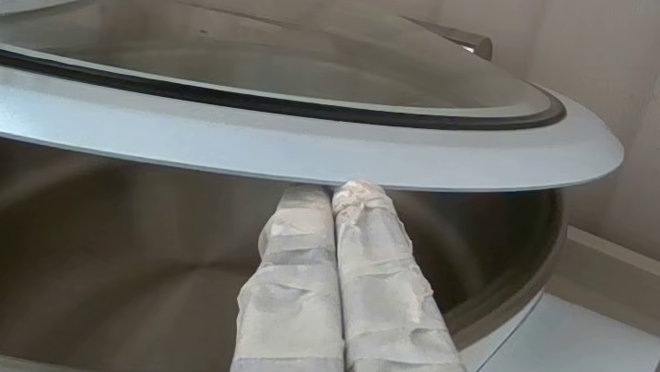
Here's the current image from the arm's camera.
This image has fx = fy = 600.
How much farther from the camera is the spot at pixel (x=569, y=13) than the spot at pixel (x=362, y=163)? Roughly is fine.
Around 251 mm.
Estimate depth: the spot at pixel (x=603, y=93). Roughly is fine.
Around 377 mm.
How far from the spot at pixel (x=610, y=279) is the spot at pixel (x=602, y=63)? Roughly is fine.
Around 134 mm.
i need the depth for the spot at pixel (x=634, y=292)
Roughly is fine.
Around 377 mm.
